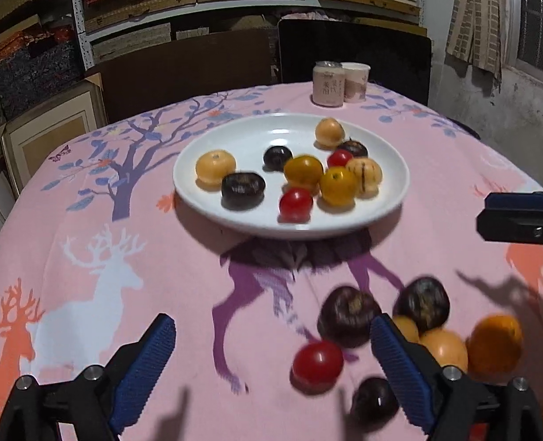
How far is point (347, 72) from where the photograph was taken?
0.493m

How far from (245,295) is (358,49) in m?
1.460

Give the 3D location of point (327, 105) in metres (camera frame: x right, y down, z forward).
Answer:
(0.113, -0.237, 0.517)

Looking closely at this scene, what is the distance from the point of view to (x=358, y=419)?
119 millimetres

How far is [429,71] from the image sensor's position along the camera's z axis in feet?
4.444

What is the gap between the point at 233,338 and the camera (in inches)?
6.80

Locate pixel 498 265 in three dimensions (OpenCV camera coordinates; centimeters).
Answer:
(23.0, 3.9, 20.3)

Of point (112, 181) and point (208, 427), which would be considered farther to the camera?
point (112, 181)

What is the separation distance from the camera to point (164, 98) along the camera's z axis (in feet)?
3.761

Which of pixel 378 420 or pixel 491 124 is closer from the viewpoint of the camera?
pixel 378 420

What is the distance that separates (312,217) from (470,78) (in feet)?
5.515

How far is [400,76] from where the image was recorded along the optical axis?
1.338 m

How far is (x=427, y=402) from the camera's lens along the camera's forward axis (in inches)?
2.17

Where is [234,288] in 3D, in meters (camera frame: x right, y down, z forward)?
(-0.029, 0.052, 0.205)

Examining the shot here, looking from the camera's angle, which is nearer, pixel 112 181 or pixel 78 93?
pixel 112 181

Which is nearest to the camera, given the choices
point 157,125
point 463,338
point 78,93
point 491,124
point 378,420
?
point 378,420

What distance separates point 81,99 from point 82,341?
1.274 metres

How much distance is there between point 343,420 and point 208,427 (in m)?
0.082

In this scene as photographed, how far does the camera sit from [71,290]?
19.7 centimetres

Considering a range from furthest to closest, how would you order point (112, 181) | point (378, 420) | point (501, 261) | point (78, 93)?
point (78, 93)
point (112, 181)
point (501, 261)
point (378, 420)

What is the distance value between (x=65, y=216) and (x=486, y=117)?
1841 mm

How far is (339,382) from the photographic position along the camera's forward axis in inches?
5.76

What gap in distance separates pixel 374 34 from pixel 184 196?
148.3 centimetres
